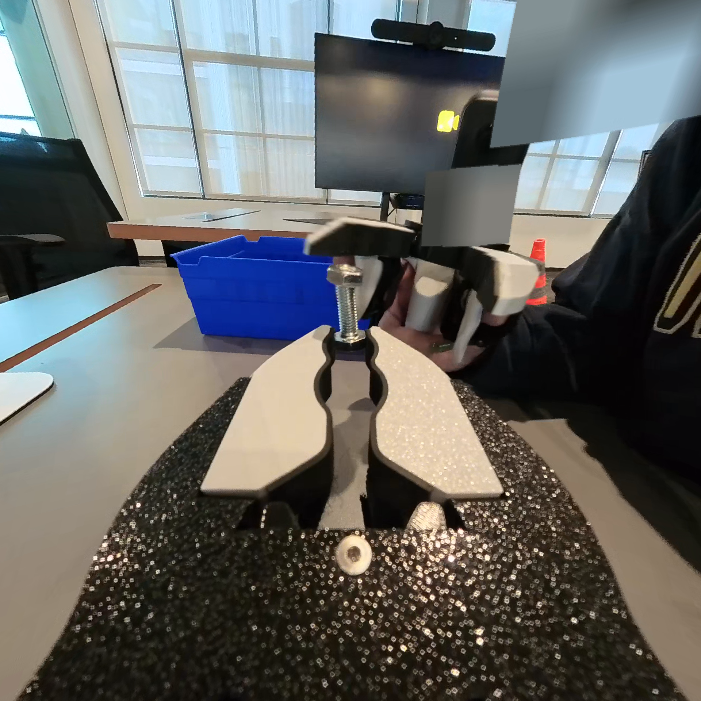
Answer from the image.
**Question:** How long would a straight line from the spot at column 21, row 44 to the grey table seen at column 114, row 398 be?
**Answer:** Roughly 461.4 centimetres.

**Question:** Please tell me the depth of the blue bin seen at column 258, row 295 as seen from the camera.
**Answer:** Roughly 35.1 centimetres.

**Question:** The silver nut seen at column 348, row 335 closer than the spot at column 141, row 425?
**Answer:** Yep.

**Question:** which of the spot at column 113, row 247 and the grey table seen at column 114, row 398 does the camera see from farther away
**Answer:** The spot at column 113, row 247.

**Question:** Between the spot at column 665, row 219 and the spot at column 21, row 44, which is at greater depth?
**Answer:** The spot at column 21, row 44.

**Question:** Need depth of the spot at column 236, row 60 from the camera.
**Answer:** Roughly 311.3 centimetres.

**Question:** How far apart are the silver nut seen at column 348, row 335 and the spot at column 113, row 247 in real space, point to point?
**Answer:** Roughly 159.7 centimetres.

